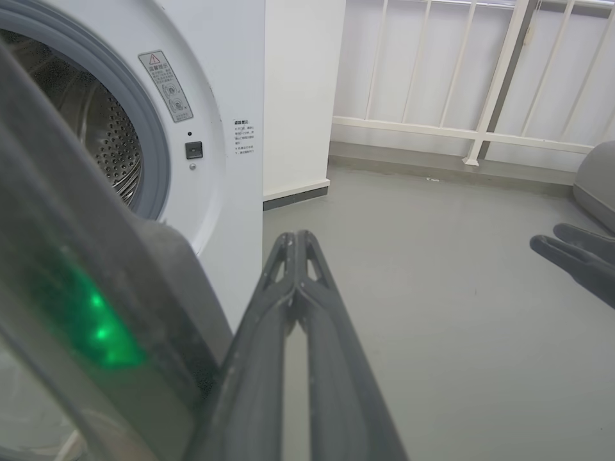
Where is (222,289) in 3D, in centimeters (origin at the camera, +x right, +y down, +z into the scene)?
(-14.5, 10.1, 53.7)

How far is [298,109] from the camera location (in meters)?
1.164

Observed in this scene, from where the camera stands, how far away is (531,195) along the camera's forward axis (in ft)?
5.048

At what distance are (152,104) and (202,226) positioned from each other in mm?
183

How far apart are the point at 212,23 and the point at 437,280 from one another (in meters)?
0.892

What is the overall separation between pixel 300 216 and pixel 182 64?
34.90 inches

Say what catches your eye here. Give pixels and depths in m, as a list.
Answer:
- white barred railing (439, 131): 1.575 m

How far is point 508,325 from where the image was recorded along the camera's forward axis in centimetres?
83.1

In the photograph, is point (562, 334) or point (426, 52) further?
point (426, 52)

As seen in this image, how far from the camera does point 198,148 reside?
0.418 meters

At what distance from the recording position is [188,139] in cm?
40.5

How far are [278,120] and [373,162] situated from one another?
76.1cm

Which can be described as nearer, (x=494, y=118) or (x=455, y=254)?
(x=455, y=254)

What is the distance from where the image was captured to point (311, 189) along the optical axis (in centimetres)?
134.5

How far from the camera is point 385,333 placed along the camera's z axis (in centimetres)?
78.6

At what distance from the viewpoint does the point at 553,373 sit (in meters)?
0.718

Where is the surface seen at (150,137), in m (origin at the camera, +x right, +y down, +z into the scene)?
(-0.191, -0.112, 0.375)
